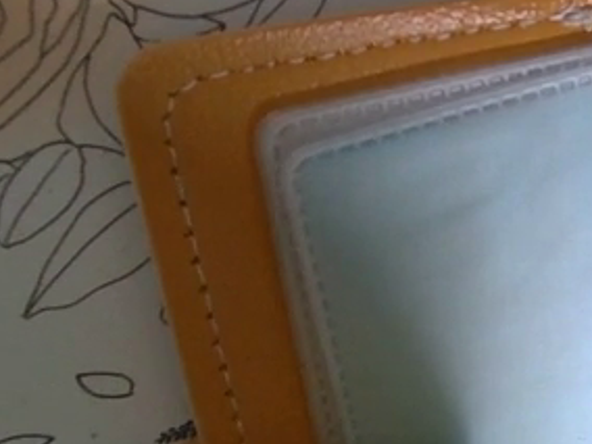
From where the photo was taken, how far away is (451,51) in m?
0.08

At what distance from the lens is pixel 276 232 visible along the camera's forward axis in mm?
79

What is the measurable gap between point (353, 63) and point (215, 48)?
0.01m

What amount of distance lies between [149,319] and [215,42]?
0.03 meters

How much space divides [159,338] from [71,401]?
1.0 cm

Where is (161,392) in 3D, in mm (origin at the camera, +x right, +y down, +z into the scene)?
(-14, 18, 89)

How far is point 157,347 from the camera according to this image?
0.09 meters

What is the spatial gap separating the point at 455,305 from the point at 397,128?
2.1 centimetres

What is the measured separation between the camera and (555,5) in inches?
3.11

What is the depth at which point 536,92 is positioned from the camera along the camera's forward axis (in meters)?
0.08

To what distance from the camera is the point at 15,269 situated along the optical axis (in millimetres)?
81

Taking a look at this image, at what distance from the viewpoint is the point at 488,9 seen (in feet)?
0.26

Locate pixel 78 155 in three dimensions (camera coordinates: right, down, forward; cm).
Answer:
(-1.9, -0.6, 7.9)

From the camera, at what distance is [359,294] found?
8.2cm

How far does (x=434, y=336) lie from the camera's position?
86 millimetres

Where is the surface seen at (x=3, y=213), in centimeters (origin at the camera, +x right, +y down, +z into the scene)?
(-2.6, -0.1, 7.9)
